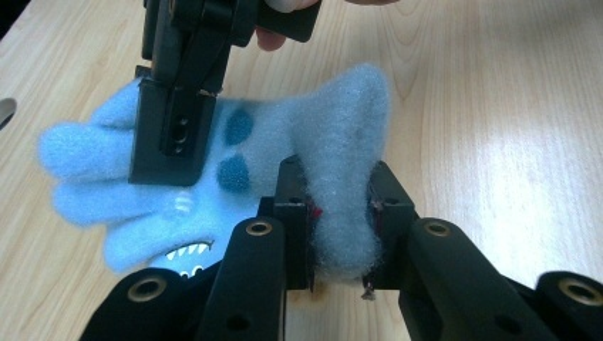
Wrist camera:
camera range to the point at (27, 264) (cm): 22
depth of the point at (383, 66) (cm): 21
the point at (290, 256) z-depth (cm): 8
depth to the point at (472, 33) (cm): 20
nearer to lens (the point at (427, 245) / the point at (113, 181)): point at (427, 245)
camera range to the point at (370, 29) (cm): 22
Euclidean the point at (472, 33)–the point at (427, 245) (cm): 19
